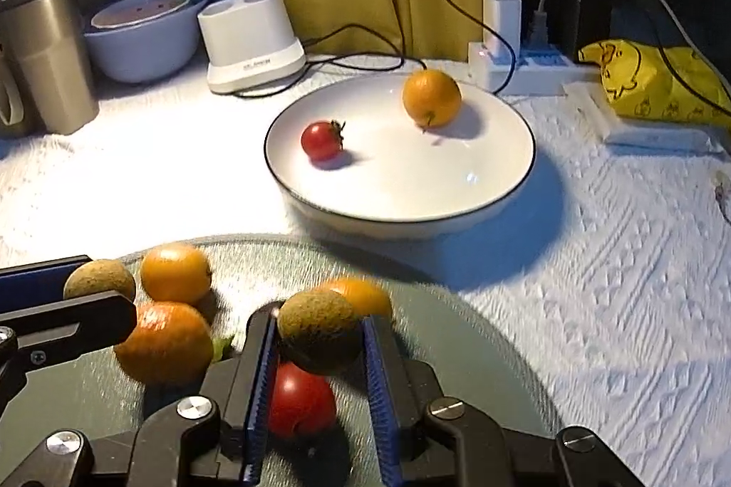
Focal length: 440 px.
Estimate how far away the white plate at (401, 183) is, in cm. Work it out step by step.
Real span ≈ 17.2 cm
Edges: (265, 156), (534, 156)
Apparent span = 534 − 265 = 269 px
Distance = focal length × real span ÷ apparent span = 440 × 17.2 ÷ 269 = 28.1 cm
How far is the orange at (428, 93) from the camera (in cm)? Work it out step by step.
Real span ≈ 4.3 cm
Edges: (418, 71), (444, 124)
Apparent span = √((444 − 418)² + (124 − 71)²) = 59 px
Distance = focal length × real span ÷ apparent span = 440 × 4.3 ÷ 59 = 32.1 cm
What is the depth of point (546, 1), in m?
0.350
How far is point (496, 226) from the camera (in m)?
0.245
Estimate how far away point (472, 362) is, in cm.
18.0
